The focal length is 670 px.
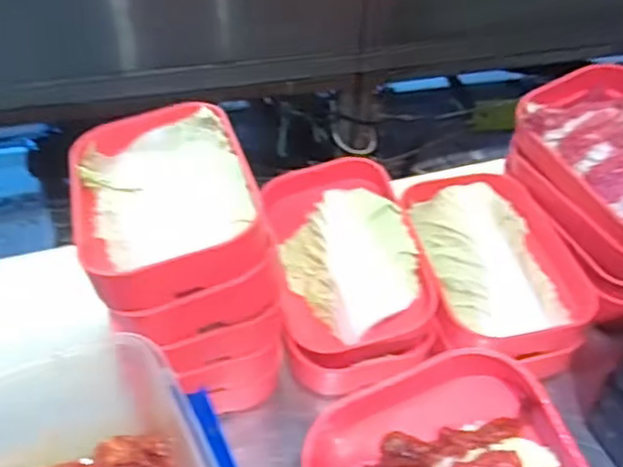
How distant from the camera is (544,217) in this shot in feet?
2.01

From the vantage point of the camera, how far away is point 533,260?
0.61 metres

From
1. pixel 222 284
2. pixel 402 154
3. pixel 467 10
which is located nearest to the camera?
pixel 222 284

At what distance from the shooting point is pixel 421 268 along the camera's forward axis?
1.805 ft

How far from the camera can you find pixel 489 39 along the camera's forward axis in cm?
197.1

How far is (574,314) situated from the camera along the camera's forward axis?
55.3 centimetres

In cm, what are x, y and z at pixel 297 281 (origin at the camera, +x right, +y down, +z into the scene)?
(-1.3, 4.2, 58.9)

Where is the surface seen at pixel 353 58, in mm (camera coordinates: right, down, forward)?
(81, -335, 1289)

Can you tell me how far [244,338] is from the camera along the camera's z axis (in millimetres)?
471

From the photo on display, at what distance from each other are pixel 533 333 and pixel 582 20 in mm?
1592

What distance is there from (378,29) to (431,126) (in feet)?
1.57

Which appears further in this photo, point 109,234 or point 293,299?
point 293,299

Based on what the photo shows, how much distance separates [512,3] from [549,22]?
0.11m

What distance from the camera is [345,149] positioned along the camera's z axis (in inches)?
56.85

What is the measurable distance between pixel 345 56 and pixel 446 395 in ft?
3.31

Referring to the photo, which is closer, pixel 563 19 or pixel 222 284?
pixel 222 284

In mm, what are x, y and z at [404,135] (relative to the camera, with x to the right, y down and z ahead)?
(237, -251, 1728)

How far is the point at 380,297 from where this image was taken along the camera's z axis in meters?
0.54

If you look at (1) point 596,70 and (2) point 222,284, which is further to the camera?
(1) point 596,70

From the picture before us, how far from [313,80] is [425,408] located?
102.5cm

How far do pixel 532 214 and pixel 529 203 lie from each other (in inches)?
0.47

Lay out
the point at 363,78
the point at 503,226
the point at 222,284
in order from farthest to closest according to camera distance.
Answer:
the point at 363,78
the point at 503,226
the point at 222,284

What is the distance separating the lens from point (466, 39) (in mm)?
1990
